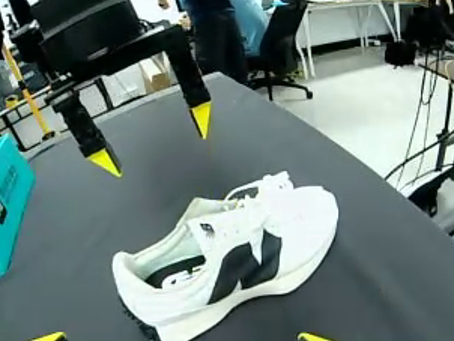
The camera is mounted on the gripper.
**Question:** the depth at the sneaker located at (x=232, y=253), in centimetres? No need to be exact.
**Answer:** Roughly 32 cm from the viewpoint.

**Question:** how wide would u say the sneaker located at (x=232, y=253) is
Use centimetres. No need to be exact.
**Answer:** I'd say 12 cm.

